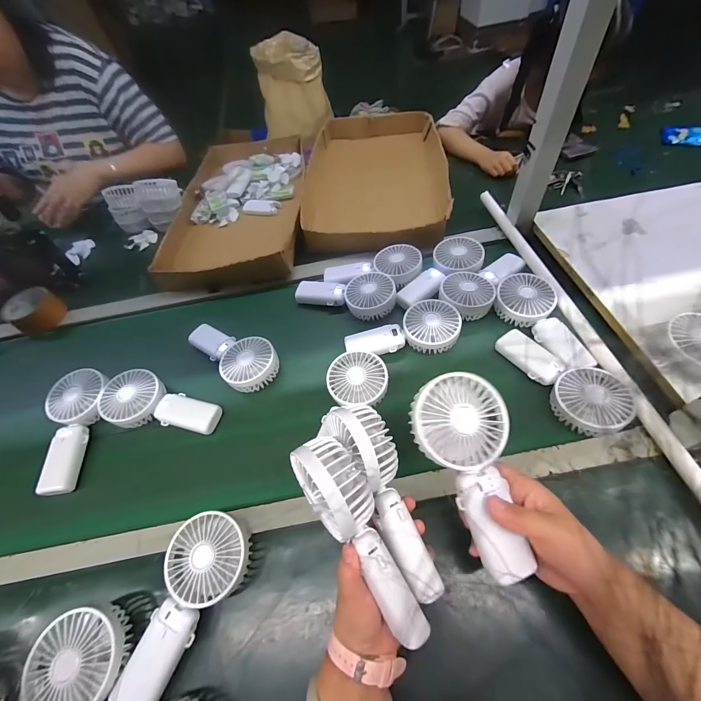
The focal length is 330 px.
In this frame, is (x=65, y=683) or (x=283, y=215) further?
(x=283, y=215)

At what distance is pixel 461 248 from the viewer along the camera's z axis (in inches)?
23.33

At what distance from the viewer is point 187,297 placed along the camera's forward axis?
2.211ft

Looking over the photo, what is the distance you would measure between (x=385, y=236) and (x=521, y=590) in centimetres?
55.4

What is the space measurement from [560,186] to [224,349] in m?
0.760

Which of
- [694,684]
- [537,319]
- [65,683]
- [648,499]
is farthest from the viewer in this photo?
[537,319]

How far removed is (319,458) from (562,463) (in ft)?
1.057

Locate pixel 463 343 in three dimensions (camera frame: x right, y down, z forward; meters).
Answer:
(0.180, -0.011, 0.527)

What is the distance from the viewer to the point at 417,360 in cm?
52.0

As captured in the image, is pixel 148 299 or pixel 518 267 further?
pixel 148 299

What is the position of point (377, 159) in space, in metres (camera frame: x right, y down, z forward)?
(0.069, -0.489, 0.849)

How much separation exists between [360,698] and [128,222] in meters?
0.952

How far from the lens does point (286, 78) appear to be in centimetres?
147.9

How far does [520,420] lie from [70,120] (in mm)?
1169

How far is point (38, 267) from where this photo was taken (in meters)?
0.652

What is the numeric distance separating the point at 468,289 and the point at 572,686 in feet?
1.563

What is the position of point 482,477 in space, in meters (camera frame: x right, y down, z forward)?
(0.121, 0.117, 0.304)

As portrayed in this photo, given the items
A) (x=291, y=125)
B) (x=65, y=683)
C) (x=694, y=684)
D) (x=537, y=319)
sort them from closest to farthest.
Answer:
(x=694, y=684) < (x=65, y=683) < (x=537, y=319) < (x=291, y=125)

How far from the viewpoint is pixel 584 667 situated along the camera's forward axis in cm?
31.3

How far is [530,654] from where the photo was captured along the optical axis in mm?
336

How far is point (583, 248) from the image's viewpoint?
57.6 cm

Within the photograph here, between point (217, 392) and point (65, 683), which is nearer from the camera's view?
point (65, 683)

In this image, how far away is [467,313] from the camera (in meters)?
0.537
